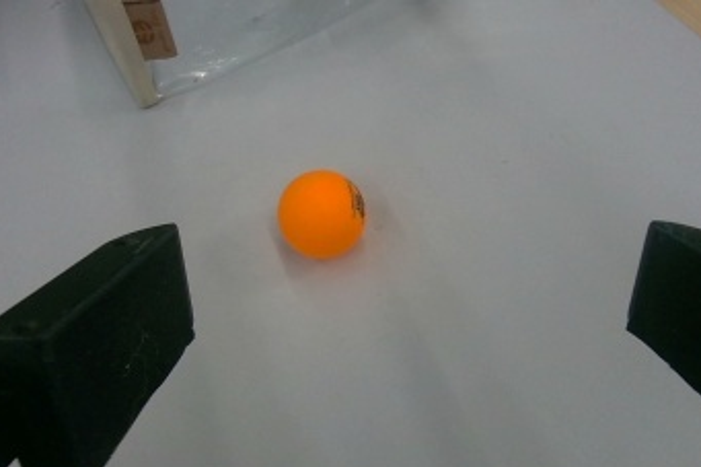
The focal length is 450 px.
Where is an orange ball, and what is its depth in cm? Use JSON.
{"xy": [321, 208], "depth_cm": 19.1}
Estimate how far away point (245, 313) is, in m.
0.206
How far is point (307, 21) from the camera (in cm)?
29.3
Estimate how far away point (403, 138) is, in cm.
25.0
